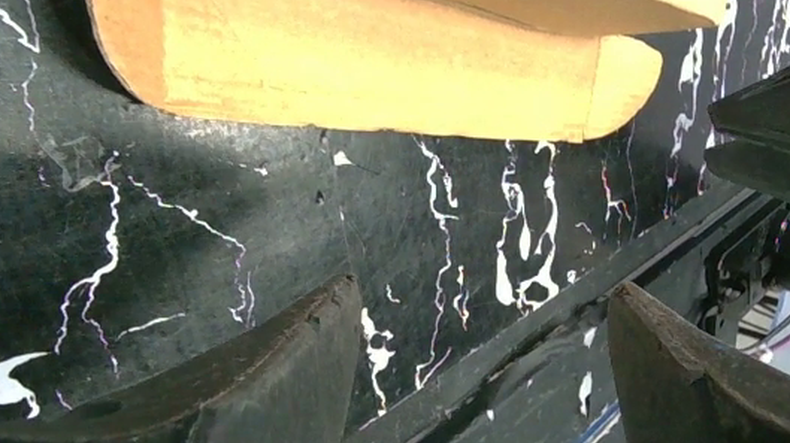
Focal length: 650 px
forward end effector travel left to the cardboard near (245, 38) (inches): 2.2
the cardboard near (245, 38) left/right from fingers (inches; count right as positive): -2.3
